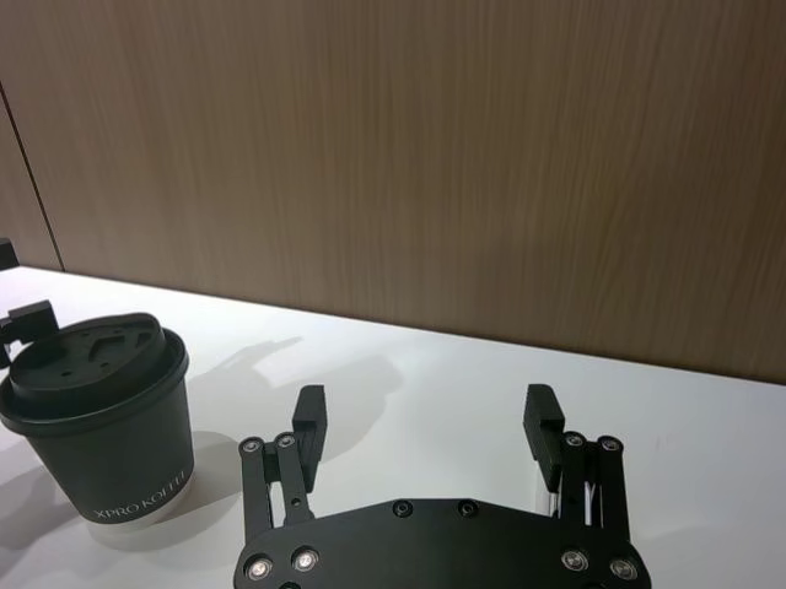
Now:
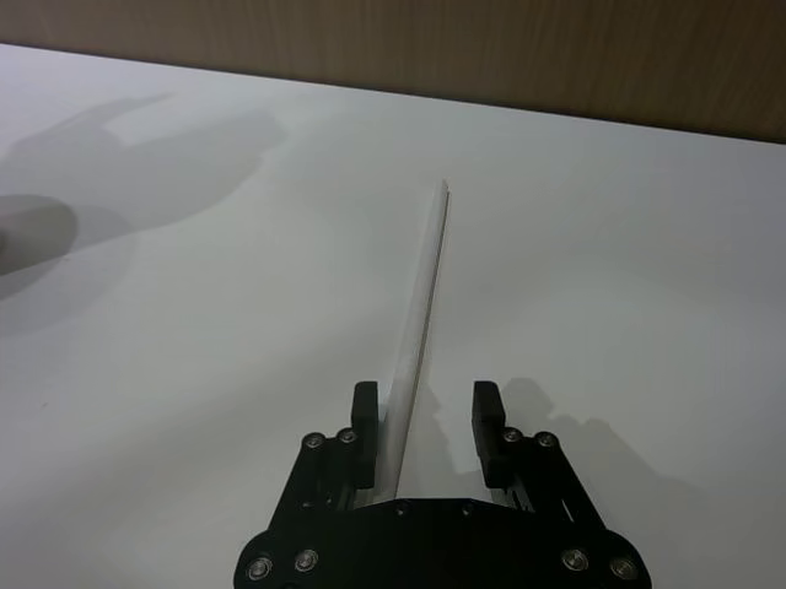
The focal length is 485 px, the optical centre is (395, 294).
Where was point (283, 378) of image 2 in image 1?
out of view
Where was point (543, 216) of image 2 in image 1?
[631, 460]
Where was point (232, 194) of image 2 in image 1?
[369, 434]
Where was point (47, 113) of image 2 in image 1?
[210, 354]
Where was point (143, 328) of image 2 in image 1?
hidden
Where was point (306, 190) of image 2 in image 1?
[428, 432]
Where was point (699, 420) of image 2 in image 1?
out of view
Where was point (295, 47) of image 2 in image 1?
[402, 302]
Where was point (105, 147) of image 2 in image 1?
[259, 387]
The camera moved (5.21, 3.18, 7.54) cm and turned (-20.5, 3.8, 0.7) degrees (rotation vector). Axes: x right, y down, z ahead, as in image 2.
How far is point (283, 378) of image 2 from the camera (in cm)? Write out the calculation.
In image 1: out of view, so can't triangulate
Estimated depth ≈ 19.4 cm
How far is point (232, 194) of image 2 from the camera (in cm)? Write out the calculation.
In image 1: (369, 434)
Lens distortion: small
Without the rotation = (369, 434) rotated by (20.5, -3.8, -0.7) degrees = (338, 257)
Parallax in x = 338 - 232 = 106 px
Pixels from centre = 338 - 395 = -57 px
Depth = (focal length · move right - pixels from centre · move ahead) / parallax = (485 · 5.21 - (-57) · 7.54) / 106 = (2526.85 - (-429.78)) / 106 = 2956.63 / 106 = 27.9 cm
